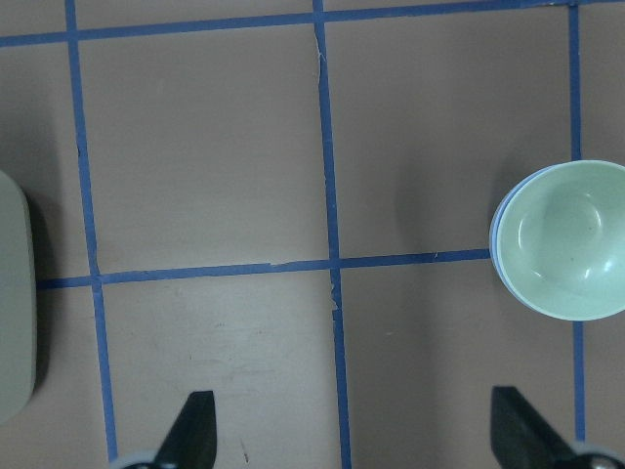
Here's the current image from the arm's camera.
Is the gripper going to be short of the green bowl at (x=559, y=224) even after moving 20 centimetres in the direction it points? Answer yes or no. Yes
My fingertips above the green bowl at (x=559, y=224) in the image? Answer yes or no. No
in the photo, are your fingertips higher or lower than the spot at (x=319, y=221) Lower
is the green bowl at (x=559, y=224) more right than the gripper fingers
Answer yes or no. Yes
